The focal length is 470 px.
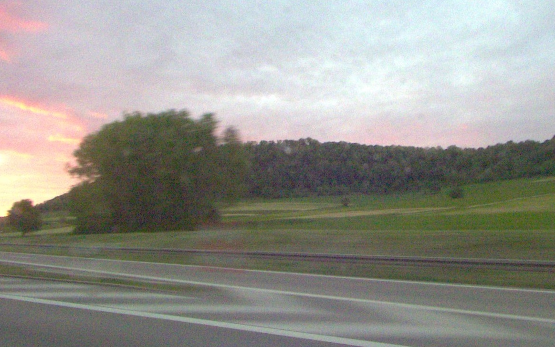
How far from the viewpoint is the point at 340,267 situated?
2133 cm

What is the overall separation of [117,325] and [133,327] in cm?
41

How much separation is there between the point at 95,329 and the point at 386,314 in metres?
4.85

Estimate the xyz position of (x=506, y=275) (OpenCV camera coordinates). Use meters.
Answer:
(8.38, 3.55, 16.15)

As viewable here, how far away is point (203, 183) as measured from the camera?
78.7 m

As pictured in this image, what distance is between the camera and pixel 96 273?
18.4 m

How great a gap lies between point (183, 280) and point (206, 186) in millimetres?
63717

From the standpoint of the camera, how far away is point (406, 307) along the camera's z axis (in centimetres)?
903

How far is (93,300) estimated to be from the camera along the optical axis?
10688 mm

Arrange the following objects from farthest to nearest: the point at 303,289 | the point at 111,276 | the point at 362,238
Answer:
1. the point at 362,238
2. the point at 111,276
3. the point at 303,289

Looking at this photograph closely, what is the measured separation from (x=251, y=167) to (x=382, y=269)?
60975mm

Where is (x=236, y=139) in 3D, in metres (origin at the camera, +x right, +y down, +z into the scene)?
(-5.90, -4.77, 72.13)

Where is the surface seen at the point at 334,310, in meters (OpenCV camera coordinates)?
(1.09, 2.51, 8.74)

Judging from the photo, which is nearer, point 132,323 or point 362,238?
point 132,323

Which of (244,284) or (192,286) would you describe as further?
(244,284)

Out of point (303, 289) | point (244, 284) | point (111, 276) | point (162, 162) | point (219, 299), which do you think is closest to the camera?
point (219, 299)

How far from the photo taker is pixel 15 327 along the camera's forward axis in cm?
775

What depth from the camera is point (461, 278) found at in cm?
1688

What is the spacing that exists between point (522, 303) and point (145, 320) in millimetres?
7640

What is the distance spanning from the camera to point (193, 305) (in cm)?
974

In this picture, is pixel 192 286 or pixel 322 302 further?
pixel 192 286

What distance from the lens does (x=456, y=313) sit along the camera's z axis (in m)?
8.15

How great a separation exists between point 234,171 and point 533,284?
2482 inches
